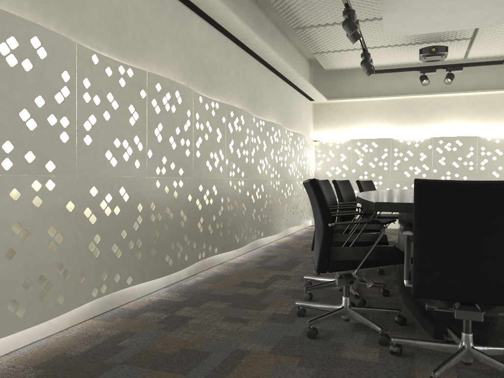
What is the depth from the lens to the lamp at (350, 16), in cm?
341.4
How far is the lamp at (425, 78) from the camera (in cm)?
514.2
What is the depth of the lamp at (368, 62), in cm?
454.4
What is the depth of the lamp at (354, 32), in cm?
362.3
